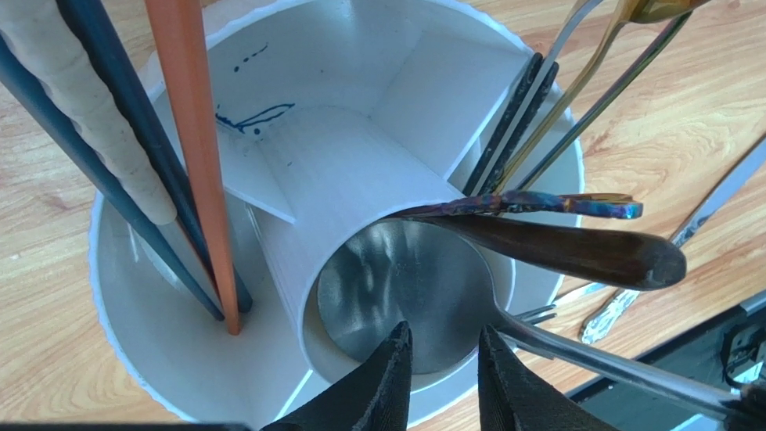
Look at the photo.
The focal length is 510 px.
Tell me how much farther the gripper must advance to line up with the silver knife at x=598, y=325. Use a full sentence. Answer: The approach depth from the fingertips to the silver knife at x=598, y=325 is about 13 cm.
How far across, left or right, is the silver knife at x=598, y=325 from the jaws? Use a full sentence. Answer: Laterally, the silver knife at x=598, y=325 lies away from the gripper tips by 11 cm right.
